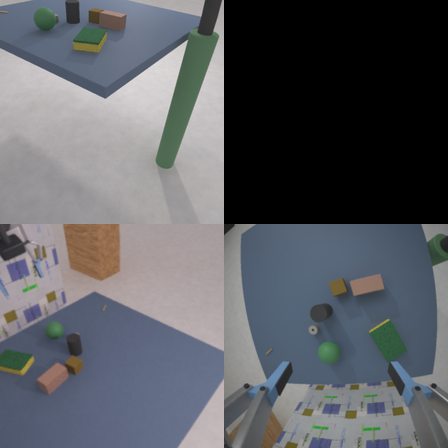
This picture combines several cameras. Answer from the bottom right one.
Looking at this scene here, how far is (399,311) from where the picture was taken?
0.357 meters

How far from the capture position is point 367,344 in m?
0.403

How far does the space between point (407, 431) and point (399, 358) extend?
0.388 m

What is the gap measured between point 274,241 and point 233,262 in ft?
4.371

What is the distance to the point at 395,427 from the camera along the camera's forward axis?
1.588 ft

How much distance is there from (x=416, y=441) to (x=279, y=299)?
78.7cm

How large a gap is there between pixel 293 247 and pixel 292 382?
0.504m

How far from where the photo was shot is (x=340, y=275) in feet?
1.186

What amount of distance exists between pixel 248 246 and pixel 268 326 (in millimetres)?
354

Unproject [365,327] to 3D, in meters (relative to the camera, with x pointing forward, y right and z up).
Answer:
(0.391, 0.087, 0.023)

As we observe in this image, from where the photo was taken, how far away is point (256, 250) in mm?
383

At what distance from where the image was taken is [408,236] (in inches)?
11.12

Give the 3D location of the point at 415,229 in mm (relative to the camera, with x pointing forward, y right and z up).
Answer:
(268, 242, 331)

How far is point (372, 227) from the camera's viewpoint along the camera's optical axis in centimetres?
29.8

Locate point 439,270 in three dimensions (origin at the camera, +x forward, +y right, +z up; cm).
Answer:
(75.4, 82.2, 52.4)

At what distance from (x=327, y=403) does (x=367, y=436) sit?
1.138 ft

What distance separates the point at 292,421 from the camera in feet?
2.073

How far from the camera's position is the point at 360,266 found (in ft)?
1.126
